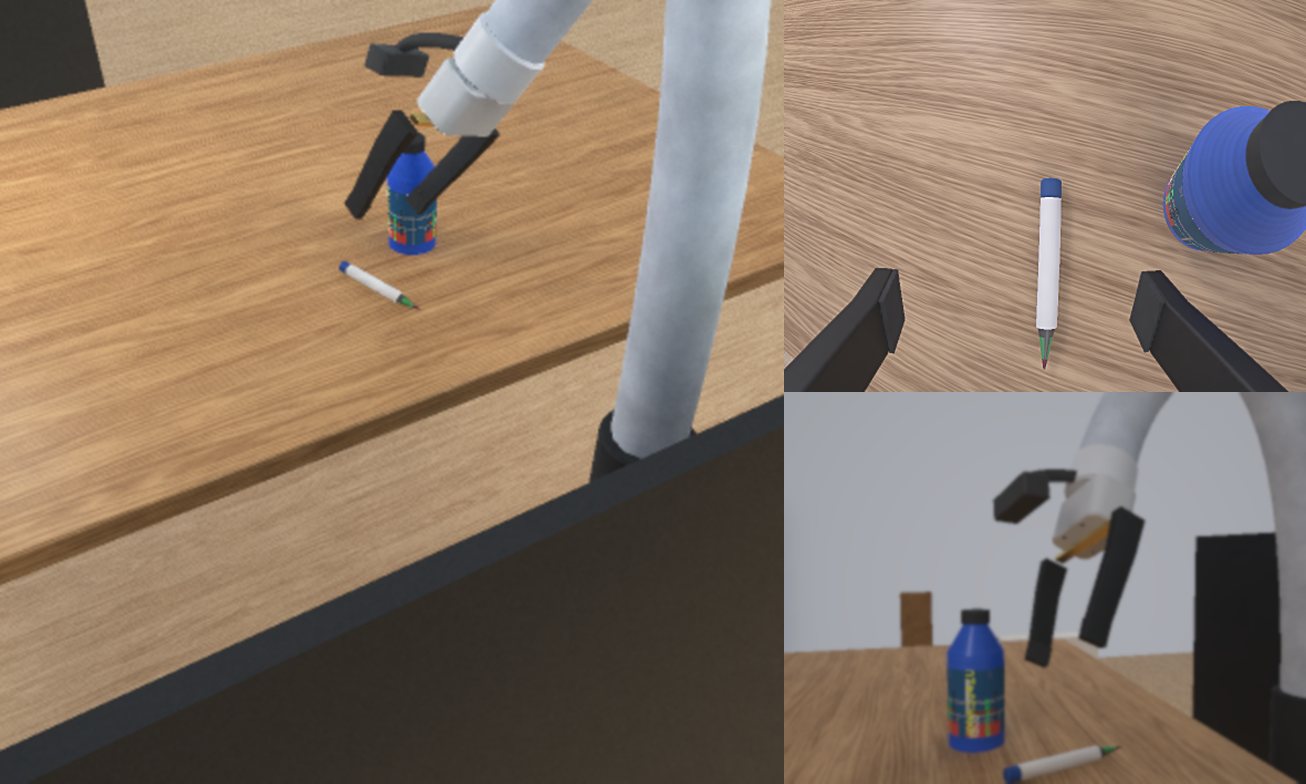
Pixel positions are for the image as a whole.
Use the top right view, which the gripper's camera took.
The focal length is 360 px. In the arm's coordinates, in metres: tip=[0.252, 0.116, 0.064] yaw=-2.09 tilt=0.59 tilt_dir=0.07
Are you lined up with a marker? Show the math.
Marker: at (1048, 263)
Where the gripper would land: (1066, 277)
Error right in the image: about -0.009 m
Error up in the image: about 0.009 m
Image right, in the arm's axes = (cos(yaw), sin(yaw)) = (cos(-2.09), sin(-2.09)) = (-0.496, -0.868)
Image up, in the arm's axes = (-sin(yaw), cos(yaw)) = (0.868, -0.496)
Move = error right * image right + error up * image up = -0.009 * (-0.496, -0.868) + 0.009 * (0.868, -0.496) = (0.012, 0.003) m
Target = tip + move = (0.252, 0.116) + (0.012, 0.003) = (0.264, 0.119) m
Distance to move = sqrt(0.012^2 + 0.003^2) = 0.012 m
Lined up (within 0.02 m)? 0.012 < 0.02, so yes
